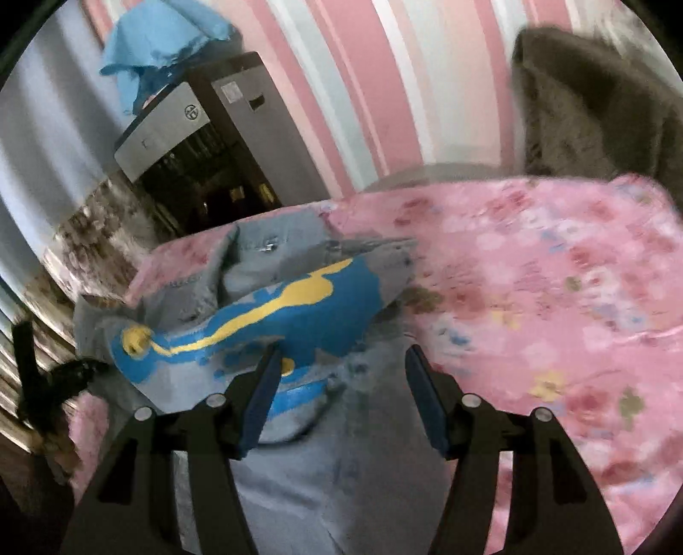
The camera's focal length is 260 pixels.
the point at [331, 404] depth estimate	16.1 centimetres
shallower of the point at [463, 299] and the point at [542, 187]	The point at [463, 299]
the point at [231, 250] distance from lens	32.3 centimetres
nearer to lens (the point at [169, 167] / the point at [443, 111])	The point at [169, 167]
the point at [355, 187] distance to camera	83.2 centimetres
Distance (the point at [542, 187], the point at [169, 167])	68.3 centimetres
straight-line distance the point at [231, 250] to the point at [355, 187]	60.8 centimetres
